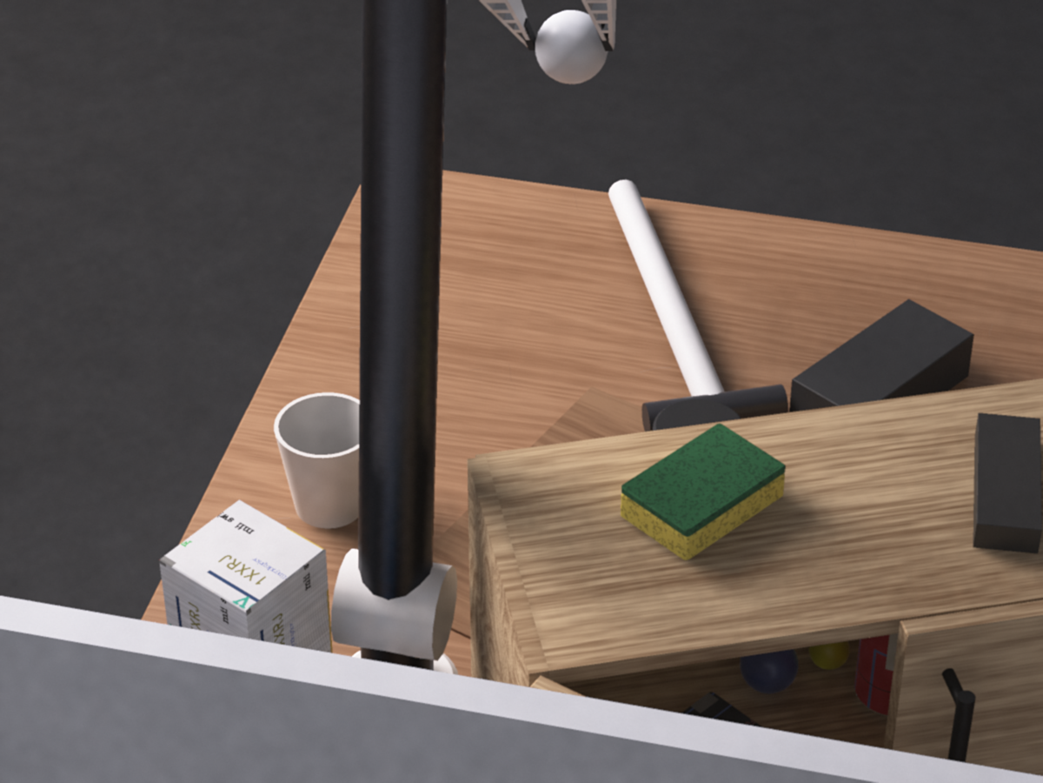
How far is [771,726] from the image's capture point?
5.649ft

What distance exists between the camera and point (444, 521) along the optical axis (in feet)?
6.242

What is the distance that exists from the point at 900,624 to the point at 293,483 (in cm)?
53.7

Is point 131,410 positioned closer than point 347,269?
No

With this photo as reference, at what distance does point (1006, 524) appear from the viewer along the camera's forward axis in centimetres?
155.0

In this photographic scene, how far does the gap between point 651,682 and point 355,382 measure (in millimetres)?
409

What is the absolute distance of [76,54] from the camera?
148.31 inches

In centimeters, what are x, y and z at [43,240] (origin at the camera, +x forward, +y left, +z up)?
(340.8, 63.8, 20.1)

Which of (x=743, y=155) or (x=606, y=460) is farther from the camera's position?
(x=743, y=155)

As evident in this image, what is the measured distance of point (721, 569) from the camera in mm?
1549

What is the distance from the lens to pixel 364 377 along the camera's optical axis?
1.582m

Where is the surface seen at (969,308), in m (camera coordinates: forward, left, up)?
(2.103, -0.368, 0.068)

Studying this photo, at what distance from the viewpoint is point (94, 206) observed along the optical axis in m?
3.468

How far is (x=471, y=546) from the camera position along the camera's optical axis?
166.3 centimetres

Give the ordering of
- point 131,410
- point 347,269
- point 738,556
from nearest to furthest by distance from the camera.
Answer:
point 738,556 → point 347,269 → point 131,410

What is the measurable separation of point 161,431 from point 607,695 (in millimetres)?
1456

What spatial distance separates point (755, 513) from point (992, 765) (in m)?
0.217
